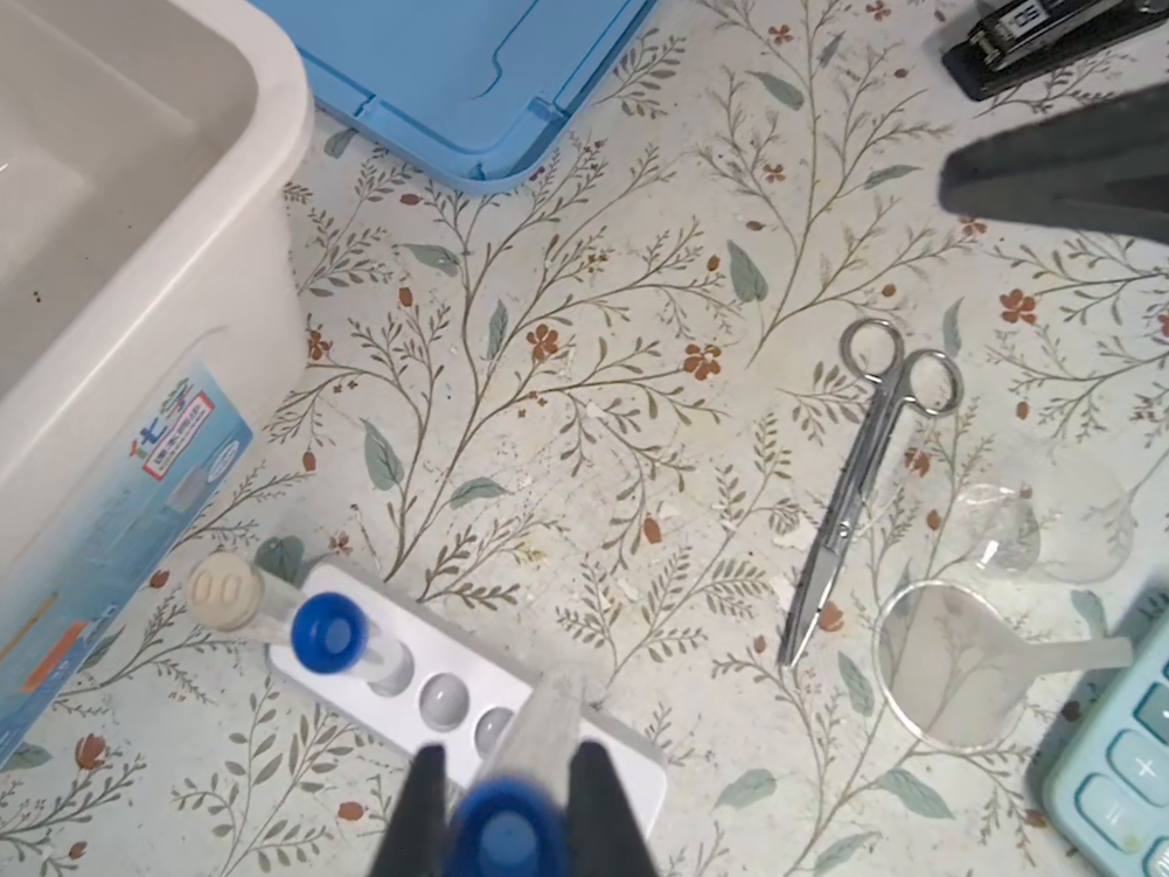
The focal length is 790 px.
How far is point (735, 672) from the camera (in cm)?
32.3
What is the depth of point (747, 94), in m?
0.43
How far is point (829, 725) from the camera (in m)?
0.32
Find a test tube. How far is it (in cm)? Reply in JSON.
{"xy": [509, 825], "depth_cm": 8.2}
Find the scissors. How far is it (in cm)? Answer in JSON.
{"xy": [891, 382], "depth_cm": 36.9}
